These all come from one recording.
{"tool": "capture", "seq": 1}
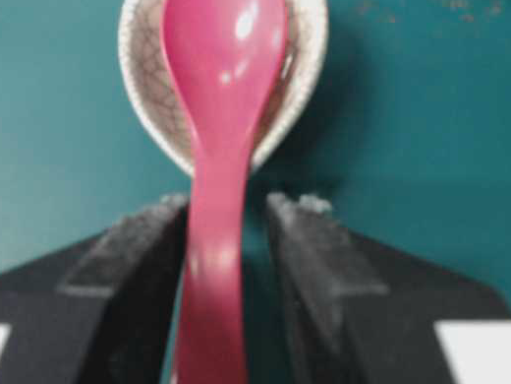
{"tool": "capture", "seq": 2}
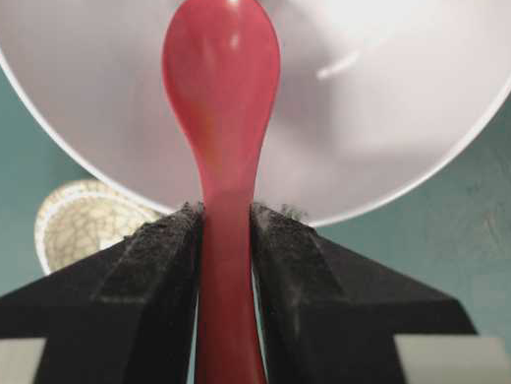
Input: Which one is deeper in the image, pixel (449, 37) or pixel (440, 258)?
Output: pixel (440, 258)
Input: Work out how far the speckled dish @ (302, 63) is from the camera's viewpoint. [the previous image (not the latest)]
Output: around 19.5 centimetres
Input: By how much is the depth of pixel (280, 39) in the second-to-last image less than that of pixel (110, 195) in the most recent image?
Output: 5.7 centimetres
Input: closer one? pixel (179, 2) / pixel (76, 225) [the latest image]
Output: pixel (179, 2)
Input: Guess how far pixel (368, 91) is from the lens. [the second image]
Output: around 21.5 centimetres
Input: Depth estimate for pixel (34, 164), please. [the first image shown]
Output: around 20.9 centimetres
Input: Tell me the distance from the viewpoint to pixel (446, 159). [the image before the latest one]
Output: around 20.3 centimetres
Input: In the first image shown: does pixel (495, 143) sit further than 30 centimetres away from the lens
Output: no
